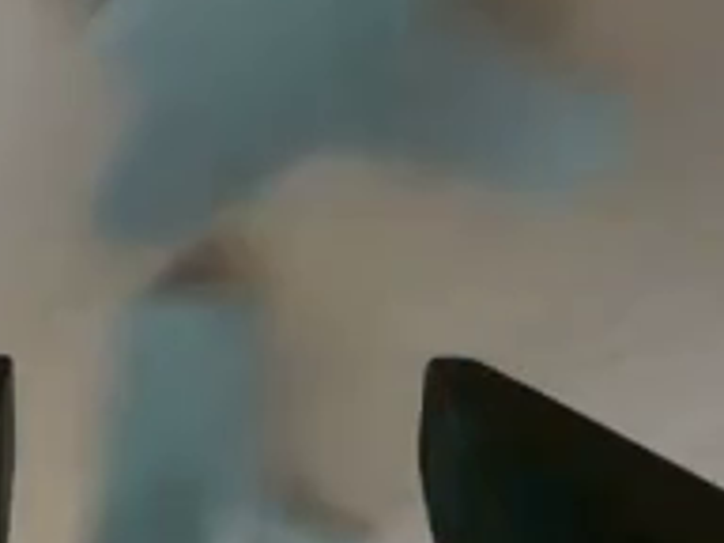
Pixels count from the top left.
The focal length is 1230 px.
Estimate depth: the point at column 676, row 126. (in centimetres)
The camera is 13.0 cm from the point at column 676, row 126.
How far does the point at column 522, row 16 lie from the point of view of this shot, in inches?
It's roughly 4.9 in from the lens.
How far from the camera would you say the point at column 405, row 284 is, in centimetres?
About 14.1 cm from the camera.
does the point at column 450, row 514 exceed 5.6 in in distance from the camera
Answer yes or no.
No.
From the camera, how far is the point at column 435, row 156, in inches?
About 5.3 in from the camera.
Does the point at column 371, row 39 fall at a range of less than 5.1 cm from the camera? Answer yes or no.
No.
